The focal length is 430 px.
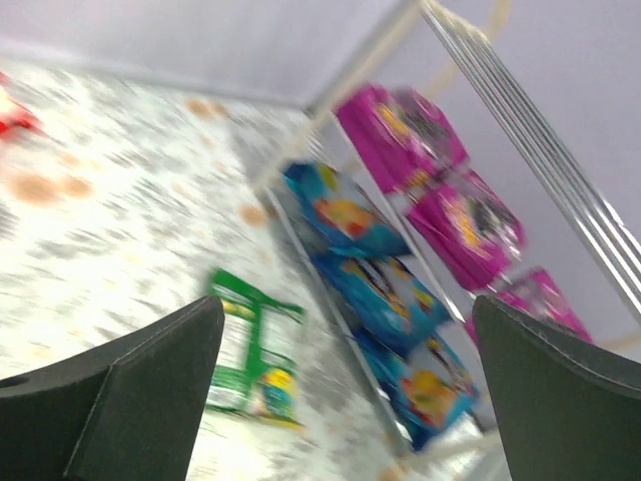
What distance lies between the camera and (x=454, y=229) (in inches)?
18.92

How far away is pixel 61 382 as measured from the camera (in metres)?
0.077

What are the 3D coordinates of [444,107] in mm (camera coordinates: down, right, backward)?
(-239, 224, -761)

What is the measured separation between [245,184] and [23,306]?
33.5 centimetres

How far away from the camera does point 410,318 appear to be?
0.602m

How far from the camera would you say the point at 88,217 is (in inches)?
19.32

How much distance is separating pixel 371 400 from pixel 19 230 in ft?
1.490

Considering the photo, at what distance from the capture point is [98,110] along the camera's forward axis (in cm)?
57.8

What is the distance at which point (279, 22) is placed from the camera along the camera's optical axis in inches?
27.45

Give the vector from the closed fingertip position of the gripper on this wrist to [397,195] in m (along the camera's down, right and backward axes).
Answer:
(-0.074, 0.082, -0.364)

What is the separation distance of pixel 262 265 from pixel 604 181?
512mm

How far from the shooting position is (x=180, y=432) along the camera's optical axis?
11.4cm

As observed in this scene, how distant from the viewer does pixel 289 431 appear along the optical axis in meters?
0.494

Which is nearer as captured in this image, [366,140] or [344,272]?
[366,140]

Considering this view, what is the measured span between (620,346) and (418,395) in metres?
0.265

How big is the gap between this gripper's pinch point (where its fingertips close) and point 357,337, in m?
0.443

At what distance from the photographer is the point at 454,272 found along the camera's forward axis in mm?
491

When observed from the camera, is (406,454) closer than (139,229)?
No

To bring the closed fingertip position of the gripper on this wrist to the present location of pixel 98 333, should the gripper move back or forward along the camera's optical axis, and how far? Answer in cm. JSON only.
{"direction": "forward", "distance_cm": 28.4}

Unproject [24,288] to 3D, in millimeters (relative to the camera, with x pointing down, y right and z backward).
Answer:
(44, -271, -417)

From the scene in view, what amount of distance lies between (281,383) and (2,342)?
25.9 centimetres

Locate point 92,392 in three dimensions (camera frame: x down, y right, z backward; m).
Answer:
(0.026, -0.039, -0.077)

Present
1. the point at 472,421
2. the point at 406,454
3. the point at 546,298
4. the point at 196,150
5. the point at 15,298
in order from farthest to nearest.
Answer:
the point at 472,421
the point at 196,150
the point at 406,454
the point at 546,298
the point at 15,298

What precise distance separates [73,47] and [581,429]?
693 millimetres

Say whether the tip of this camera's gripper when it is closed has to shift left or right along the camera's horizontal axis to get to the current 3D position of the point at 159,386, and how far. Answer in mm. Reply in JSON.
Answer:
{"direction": "left", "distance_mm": 48}

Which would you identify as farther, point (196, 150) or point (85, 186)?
point (196, 150)

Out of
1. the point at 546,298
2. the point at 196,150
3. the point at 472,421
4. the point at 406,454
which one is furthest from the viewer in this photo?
the point at 472,421
